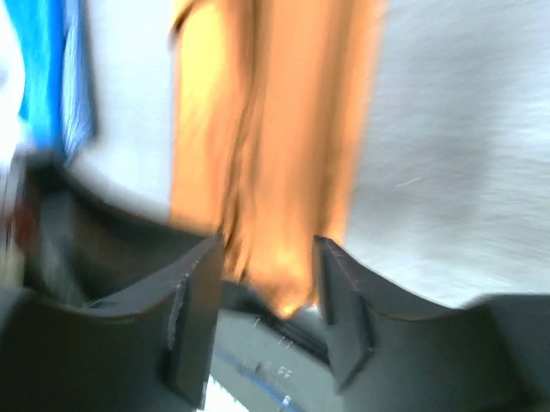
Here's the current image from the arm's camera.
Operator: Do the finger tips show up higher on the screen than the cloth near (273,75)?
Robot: No
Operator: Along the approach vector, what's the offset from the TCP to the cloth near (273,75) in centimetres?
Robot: Roughly 13.3 centimeters
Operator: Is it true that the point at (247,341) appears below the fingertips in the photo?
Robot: Yes
